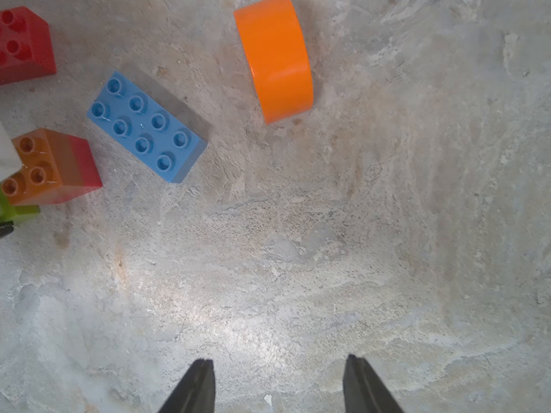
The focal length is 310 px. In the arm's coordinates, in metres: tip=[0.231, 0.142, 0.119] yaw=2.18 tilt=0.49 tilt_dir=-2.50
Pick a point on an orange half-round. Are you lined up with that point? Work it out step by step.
Orange half-round: pixel (268, 26)
Where the gripper would land: (282, 281)
Gap right in the image ≈ -0.008 m
Gap up in the image ≈ 0.137 m
Image right, in the arm's axes = (cos(yaw), sin(yaw)) = (cos(2.18), sin(2.18)) = (-0.572, 0.820)
Image up, in the arm's axes = (-sin(yaw), cos(yaw)) = (-0.820, -0.572)
Move = gap right × image right + gap up × image up = -0.008 × (-0.572, 0.820) + 0.137 × (-0.820, -0.572) = (-0.108, -0.085) m
Target = tip + move = (0.231, 0.142) + (-0.108, -0.085) = (0.123, 0.057) m
Distance to move = √((-0.108)² + (-0.085)²) = 0.137 m
Lined up (within 0.02 m)? 0.137 ≥ 0.02, so no
